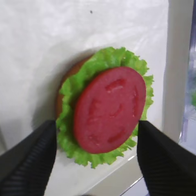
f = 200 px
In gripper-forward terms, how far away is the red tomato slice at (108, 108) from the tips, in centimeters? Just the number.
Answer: 5.3
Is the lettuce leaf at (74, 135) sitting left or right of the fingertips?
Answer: left
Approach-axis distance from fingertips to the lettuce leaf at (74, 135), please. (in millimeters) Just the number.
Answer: 40
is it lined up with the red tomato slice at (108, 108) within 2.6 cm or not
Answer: yes
